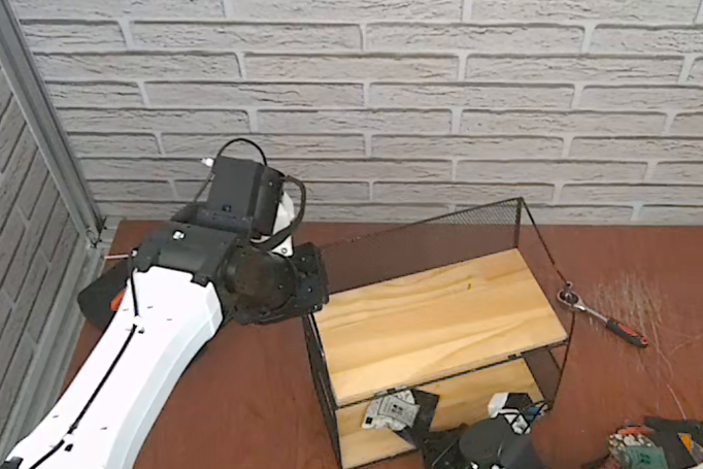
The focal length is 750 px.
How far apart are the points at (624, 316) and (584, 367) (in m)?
0.112
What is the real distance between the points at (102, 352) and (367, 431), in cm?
50.1
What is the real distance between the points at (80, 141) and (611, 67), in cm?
79.6
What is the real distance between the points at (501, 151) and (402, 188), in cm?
17.1
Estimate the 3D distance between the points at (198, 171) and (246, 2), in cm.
30.8
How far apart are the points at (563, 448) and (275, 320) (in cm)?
44.6
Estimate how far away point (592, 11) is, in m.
0.982
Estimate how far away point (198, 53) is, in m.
1.028
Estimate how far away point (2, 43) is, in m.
0.977
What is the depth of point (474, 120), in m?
1.114
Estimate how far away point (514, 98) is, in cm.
108.6
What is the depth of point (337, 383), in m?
0.854
